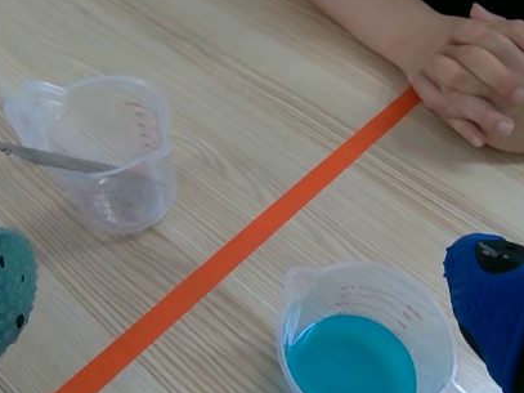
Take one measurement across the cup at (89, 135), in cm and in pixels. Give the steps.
Real span ≈ 10.5 cm
Edge pixels: (86, 78), (94, 225)
Apparent span = sqrt((94 - 86)^2 + (225 - 78)^2) = 147 px
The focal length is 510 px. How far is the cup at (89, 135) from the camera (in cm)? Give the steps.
Depth = focal length * real span / apparent span = 510 * 10.5 / 147 = 36.4 cm
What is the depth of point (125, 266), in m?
0.374
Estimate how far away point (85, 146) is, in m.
0.389
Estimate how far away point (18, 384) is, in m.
0.322
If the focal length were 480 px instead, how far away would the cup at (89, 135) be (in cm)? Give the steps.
Depth = focal length * real span / apparent span = 480 * 10.5 / 147 = 34.3 cm
